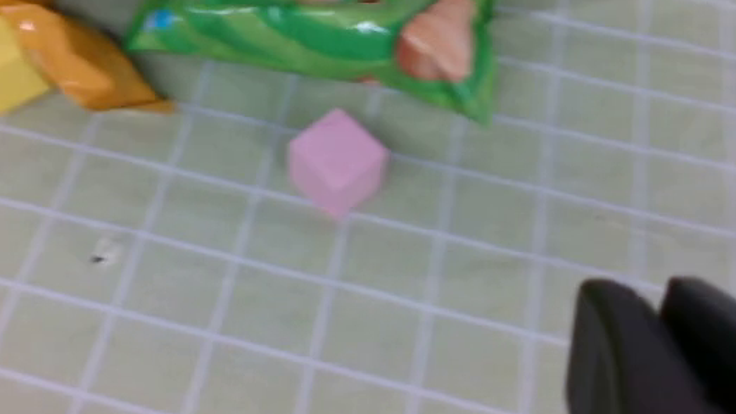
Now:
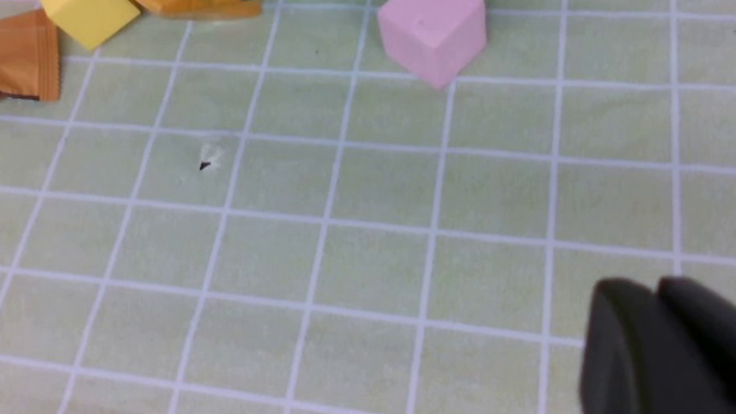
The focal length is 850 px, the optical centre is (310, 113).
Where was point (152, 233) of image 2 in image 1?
[35, 323]
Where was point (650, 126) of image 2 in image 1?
[512, 290]
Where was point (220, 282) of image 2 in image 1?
[99, 384]
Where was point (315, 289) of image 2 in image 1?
[192, 405]
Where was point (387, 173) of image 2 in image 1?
[275, 297]
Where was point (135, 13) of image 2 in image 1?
[47, 88]
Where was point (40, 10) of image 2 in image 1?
out of view
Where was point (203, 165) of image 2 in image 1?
[97, 259]
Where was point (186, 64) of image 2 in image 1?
[92, 149]
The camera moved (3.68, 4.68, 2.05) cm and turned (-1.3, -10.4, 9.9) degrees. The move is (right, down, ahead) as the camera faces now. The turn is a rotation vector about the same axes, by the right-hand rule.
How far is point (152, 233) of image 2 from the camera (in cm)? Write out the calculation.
Same point in image 1: (35, 323)
Lens distortion: small
Without the rotation = (35, 323) rotated by (1.3, 10.4, -9.9) degrees = (234, 325)
Disparity in y = 325 − 233 = 92 px
Pixels from centre = 325 − 113 = 212 px
Depth = (focal length × move down − pixels from centre × move ahead) / disparity = (850 × 4.68 − 212 × 2.05) / 92 = (3978 − 434.6) / 92 = 3543.4 / 92 = 38.5 cm
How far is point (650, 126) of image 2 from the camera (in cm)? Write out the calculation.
Same point in image 1: (512, 290)
Lens distortion: small
Without the rotation = (512, 290) rotated by (1.3, 10.4, -9.9) degrees = (711, 228)
Disparity in y = 228 − 126 = 102 px
Pixels from centre = 228 − 113 = 115 px
Depth = (focal length × move down − pixels from centre × move ahead) / disparity = (850 × 4.68 − 115 × 2.05) / 102 = (3978 − 235.75) / 102 = 3742.25 / 102 = 36.7 cm
